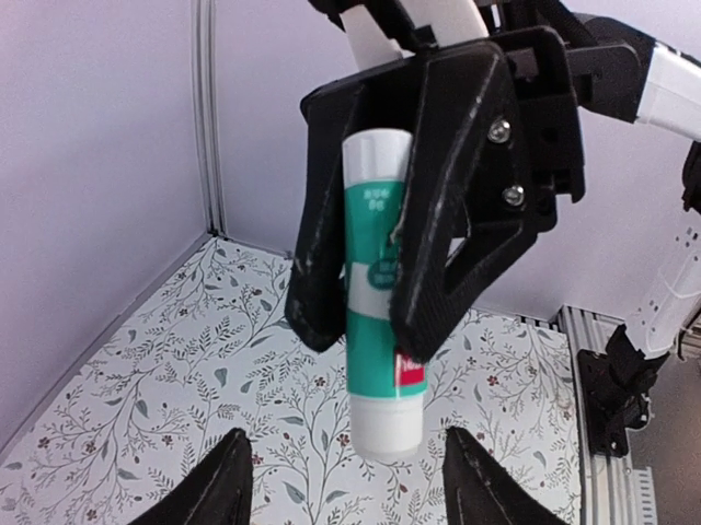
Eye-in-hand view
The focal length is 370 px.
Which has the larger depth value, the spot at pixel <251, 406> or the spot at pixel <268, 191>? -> spot at pixel <268, 191>
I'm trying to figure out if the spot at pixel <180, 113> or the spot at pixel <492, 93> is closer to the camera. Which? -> spot at pixel <492, 93>
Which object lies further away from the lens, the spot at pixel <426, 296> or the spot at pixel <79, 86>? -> spot at pixel <79, 86>
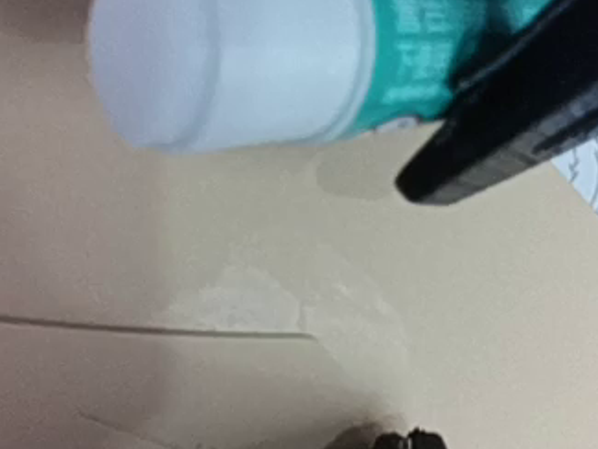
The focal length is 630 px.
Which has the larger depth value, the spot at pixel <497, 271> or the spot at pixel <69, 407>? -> spot at pixel <497, 271>
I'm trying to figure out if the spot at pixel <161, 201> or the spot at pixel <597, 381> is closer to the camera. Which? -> spot at pixel <161, 201>
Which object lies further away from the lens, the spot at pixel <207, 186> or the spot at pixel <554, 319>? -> spot at pixel <554, 319>
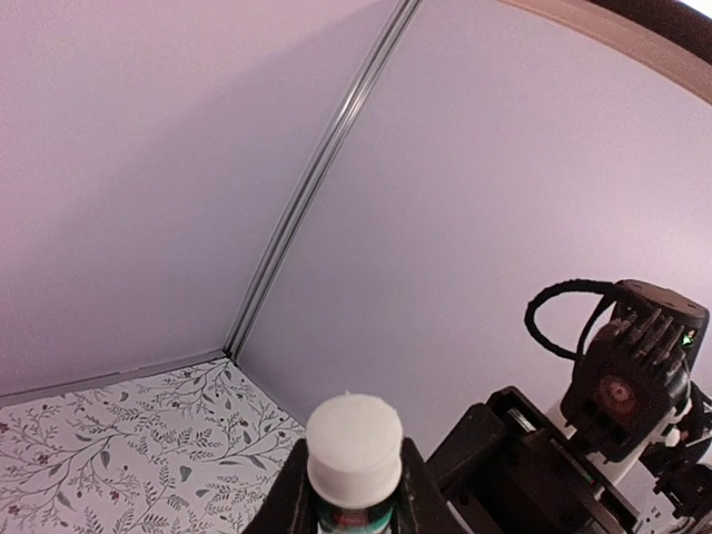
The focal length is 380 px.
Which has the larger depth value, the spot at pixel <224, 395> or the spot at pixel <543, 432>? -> spot at pixel <224, 395>
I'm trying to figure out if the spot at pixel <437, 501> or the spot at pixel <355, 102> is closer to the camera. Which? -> spot at pixel <437, 501>
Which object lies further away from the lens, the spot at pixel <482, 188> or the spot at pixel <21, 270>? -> spot at pixel <482, 188>
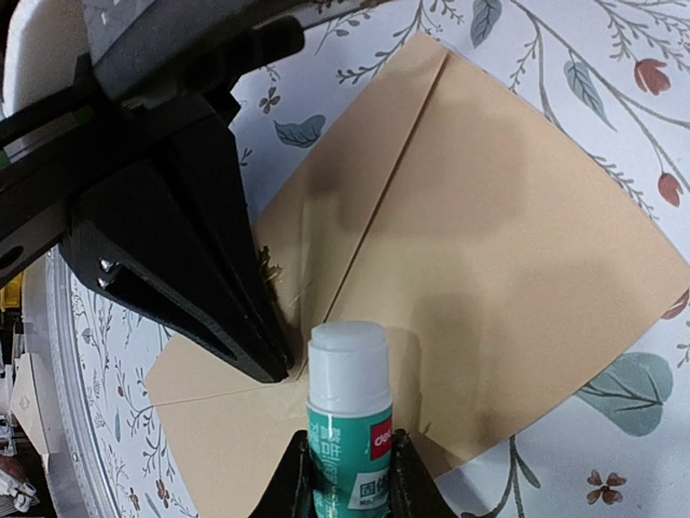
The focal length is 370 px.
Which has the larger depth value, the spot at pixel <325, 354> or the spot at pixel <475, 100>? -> spot at pixel <475, 100>
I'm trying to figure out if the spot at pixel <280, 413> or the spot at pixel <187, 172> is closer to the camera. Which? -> spot at pixel <187, 172>
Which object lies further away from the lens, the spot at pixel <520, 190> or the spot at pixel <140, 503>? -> spot at pixel <140, 503>
